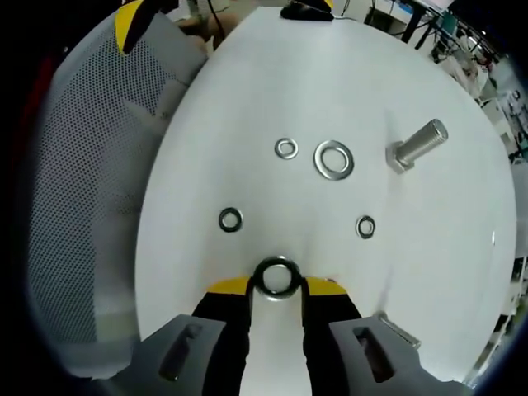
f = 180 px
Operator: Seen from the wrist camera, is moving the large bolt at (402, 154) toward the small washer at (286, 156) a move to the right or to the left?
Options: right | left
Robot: left
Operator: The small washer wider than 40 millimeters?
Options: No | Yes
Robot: No
